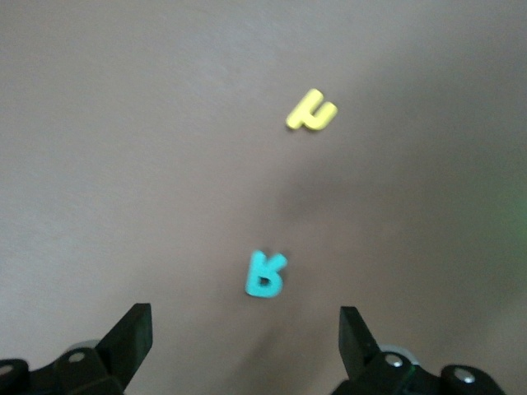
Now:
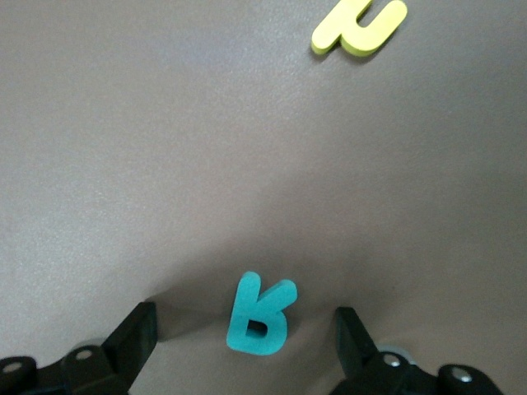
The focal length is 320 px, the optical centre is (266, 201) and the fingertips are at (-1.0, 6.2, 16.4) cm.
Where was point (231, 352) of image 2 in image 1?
[248, 297]
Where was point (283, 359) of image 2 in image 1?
[281, 300]
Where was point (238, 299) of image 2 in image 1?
[251, 265]
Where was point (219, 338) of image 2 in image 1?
[239, 287]
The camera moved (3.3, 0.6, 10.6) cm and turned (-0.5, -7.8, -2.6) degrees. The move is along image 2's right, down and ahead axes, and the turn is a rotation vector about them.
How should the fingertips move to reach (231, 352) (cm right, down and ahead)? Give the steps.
Match in image 1: (248, 297)
Lens distortion: small
Corrected for the turn = (248, 297) rotated by (0.5, 7.8, 2.6) degrees = (287, 294)
Shift in y = 294 - 352 = -58 px
Pixels from centre = 294 - 201 = 93 px
Depth = (focal length * move down - pixels from centre * move ahead) / shift = (320 * 0.6 - 93 * 10.6) / (-58) = (192 - 985.8) / (-58) = -793.8 / (-58) = 13.7 cm
Right of the camera = (x - centre x) * depth / focal length = (231 - 266) * 13.7 / 320 = -1.5 cm
Down from the camera = (y - centre y) * depth / focal length = (352 - 201) * 13.7 / 320 = 6.5 cm
Offset = (right, down, depth) - fingertips = (-1.5, 6.5, 13.7) - (-1.0, 6.2, 16.4) = (-0.5, 0.3, -2.7) cm
Between the fingers? maybe
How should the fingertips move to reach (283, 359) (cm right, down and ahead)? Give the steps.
Match in image 1: (281, 300)
Lens distortion: small
Corrected for the turn = (281, 300) rotated by (0.5, 7.8, 2.6) degrees = (321, 300)
Shift in y = 300 - 359 = -59 px
Pixels from centre = 300 - 201 = 99 px
Depth = (focal length * move down - pixels from centre * move ahead) / shift = (320 * 0.6 - 99 * 10.6) / (-59) = (192 - 1049.4) / (-59) = -857.4 / (-59) = 14.5 cm
Right of the camera = (x - centre x) * depth / focal length = (283 - 266) * 14.5 / 320 = 0.8 cm
Down from the camera = (y - centre y) * depth / focal length = (359 - 201) * 14.5 / 320 = 7.2 cm
Offset = (right, down, depth) - fingertips = (0.8, 7.2, 14.5) - (-1.0, 6.2, 16.4) = (1.8, 1.0, -1.9) cm
Between the fingers? yes
